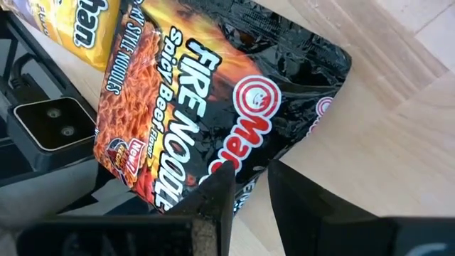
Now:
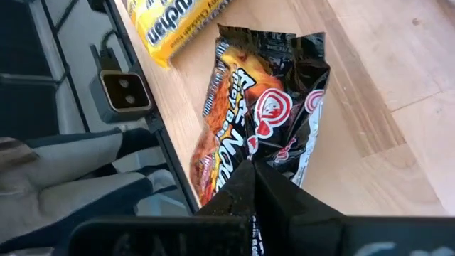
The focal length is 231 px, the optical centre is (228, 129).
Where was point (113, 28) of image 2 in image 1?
[28, 51]
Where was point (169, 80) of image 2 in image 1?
hidden
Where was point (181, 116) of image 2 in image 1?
hidden
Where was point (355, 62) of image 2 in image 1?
out of view
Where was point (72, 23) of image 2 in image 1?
hidden
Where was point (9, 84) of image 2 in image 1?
out of view
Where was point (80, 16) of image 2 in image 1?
hidden
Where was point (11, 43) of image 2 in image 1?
out of view
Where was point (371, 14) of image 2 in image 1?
out of view
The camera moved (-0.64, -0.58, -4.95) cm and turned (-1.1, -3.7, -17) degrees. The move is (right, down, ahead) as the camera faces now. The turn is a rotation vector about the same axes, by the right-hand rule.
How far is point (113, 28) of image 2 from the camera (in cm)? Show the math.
Same point in image 1: (28, 51)
Lens distortion: small
Corrected for the turn = (28, 51) rotated by (1.1, 3.7, 17) degrees = (81, -1)
Parallax in x = 81 - 113 = -32 px
Pixels from centre = 81 - 228 = -147 px
Depth = (focal length × move right - pixels from centre × move ahead) / parallax = (231 × (-0.64) - (-147) × (-4.95)) / (-32) = (-147.84 - 727.65) / (-32) = -875.49 / (-32) = 27.4 cm
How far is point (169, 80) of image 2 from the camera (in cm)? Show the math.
Same point in image 1: hidden, so can't triangulate
Depth by eye ≈ 23.6 cm
